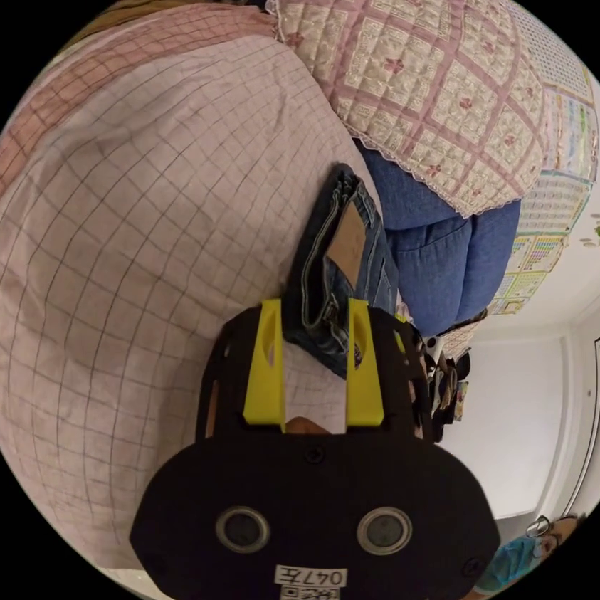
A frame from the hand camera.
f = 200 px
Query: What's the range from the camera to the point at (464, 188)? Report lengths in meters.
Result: 0.499
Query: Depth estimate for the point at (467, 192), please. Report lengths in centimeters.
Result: 51.0
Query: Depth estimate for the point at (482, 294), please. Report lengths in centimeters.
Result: 118.2
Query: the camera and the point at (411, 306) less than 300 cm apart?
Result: Yes.
